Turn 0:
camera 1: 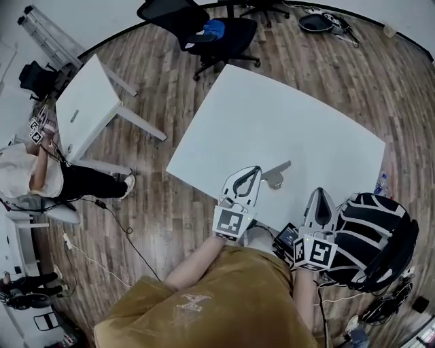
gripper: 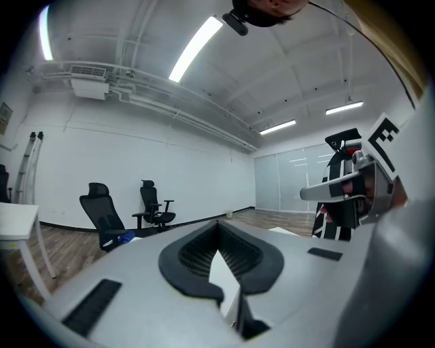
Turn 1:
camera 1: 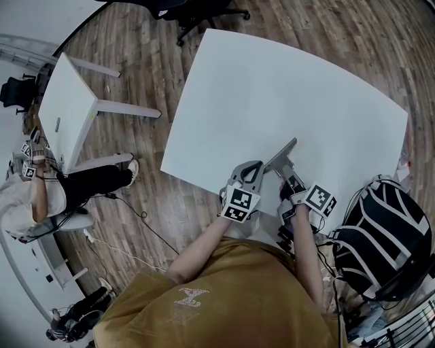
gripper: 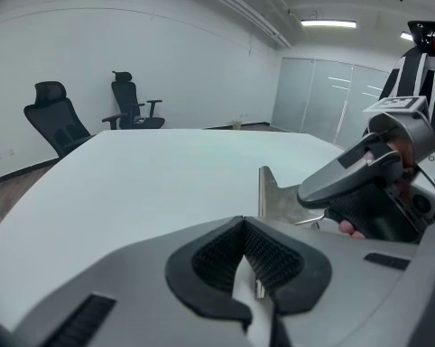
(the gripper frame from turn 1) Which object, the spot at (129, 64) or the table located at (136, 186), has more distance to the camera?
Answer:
The spot at (129, 64).
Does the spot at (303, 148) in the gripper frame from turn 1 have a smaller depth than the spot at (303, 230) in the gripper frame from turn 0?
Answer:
Yes.
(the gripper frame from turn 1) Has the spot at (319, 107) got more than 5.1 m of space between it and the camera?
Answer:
No.
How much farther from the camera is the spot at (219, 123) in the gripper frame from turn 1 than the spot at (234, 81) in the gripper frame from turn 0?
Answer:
1.01 m.
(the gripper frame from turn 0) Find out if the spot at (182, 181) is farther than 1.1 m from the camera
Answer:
Yes.
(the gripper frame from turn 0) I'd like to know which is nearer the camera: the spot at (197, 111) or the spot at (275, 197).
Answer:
The spot at (197, 111).
